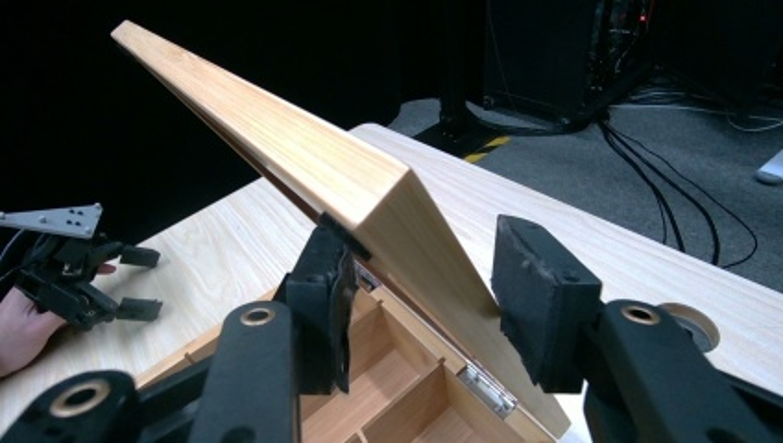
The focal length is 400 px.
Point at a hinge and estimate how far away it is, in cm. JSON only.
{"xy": [495, 397], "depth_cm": 24.2}
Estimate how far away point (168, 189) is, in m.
1.025
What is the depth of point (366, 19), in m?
1.364
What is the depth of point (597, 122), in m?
1.686
